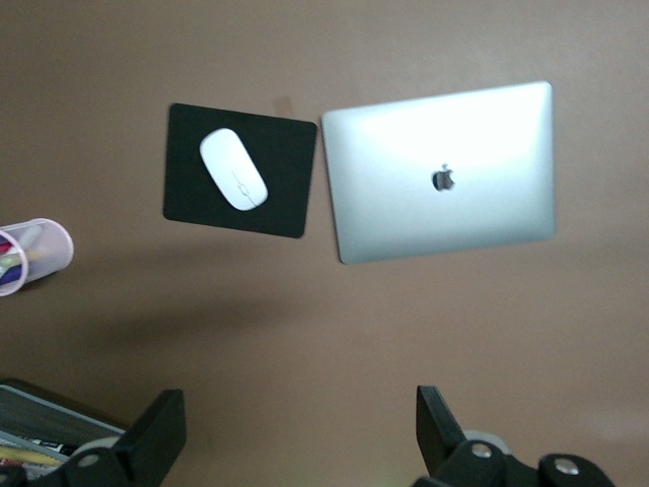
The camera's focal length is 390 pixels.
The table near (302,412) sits 0.622m from the camera.
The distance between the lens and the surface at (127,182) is 0.554m.
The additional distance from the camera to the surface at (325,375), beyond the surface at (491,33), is 0.105m.
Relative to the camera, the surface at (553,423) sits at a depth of 0.613m.
